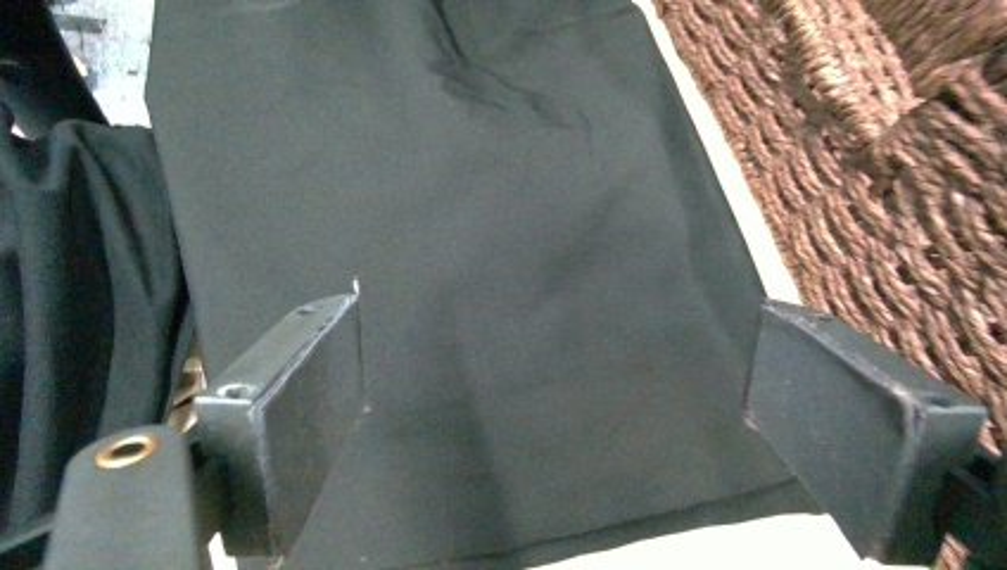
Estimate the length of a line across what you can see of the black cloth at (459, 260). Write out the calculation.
Real span ≈ 20.3 cm
Opposite edges: (199, 316), (726, 203)
Span in pixels = √((726 − 199)² + (316 − 203)²) = 539 px
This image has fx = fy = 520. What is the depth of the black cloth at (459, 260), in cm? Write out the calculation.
Distance from the camera = focal length × real span ÷ span in pixels = 520 × 20.3 ÷ 539 = 19.6 cm
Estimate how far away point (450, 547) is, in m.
0.159
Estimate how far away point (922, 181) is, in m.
0.153
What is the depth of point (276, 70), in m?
0.211
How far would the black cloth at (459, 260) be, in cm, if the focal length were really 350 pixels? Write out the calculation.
Distance from the camera = focal length × real span ÷ span in pixels = 350 × 20.3 ÷ 539 = 13.2 cm
